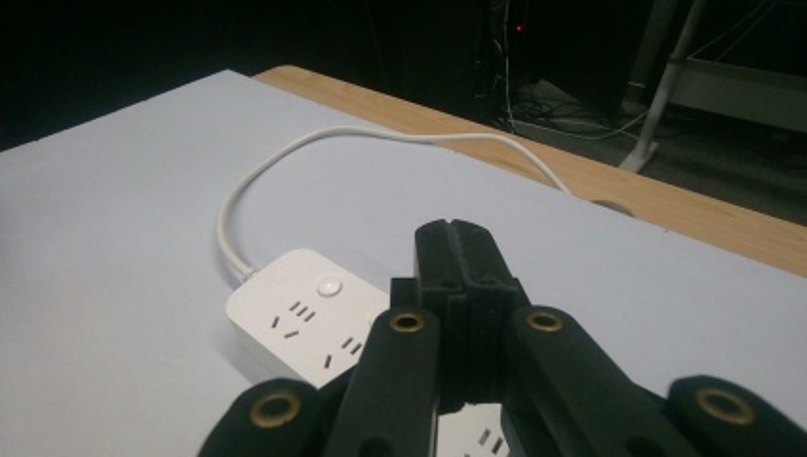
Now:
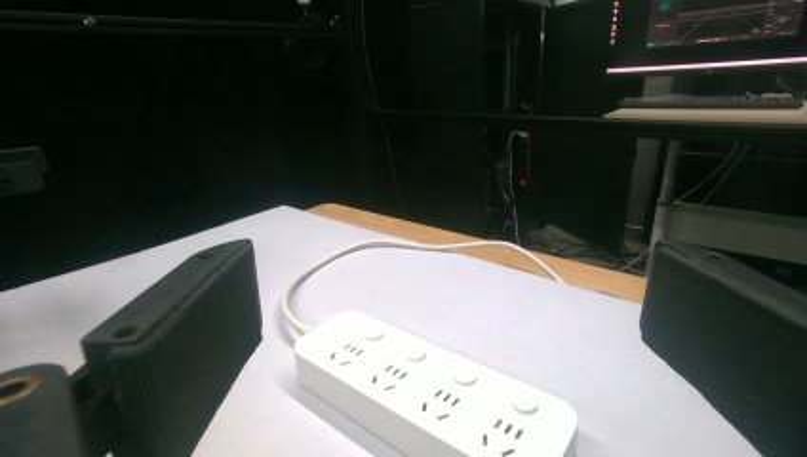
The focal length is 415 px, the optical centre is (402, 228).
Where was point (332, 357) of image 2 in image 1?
[274, 323]
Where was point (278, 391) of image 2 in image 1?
[213, 356]
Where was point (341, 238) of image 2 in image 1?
[298, 122]
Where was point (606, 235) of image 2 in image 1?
[603, 94]
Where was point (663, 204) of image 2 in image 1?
[675, 61]
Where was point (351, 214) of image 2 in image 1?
[313, 82]
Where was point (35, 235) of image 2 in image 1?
out of view
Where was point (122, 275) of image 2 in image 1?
[19, 175]
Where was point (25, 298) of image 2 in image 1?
out of view
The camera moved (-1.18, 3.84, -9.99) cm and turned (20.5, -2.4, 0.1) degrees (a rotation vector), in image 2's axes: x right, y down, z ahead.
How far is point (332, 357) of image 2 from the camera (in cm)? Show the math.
Same point in image 1: (274, 323)
Lens distortion: small
Without the rotation = (274, 323) rotated by (-20.5, 2.4, -0.1) degrees = (274, 499)
Parallax in y = 499 − 357 = 142 px
Pixels from centre = 499 − 228 = 271 px
Depth = (focal length × move down − pixels from centre × move ahead) ÷ parallax = (415 × 3.84 − 271 × (-9.99)) ÷ 142 = (1593.6 − (-2707.29)) ÷ 142 = 4300.89 ÷ 142 = 30.3 cm
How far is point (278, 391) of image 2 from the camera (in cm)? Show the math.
Same point in image 1: (213, 356)
Lens distortion: small
Without the rotation = (213, 356) rotated by (-20.5, 2.4, -0.1) degrees = (198, 543)
Parallax in y = 543 − 391 = 152 px
Pixels from centre = 543 − 228 = 315 px
Depth = (focal length × move down − pixels from centre × move ahead) ÷ parallax = (415 × 3.84 − 315 × (-9.99)) ÷ 152 = (1593.6 − (-3146.85)) ÷ 152 = 4740.45 ÷ 152 = 31.2 cm
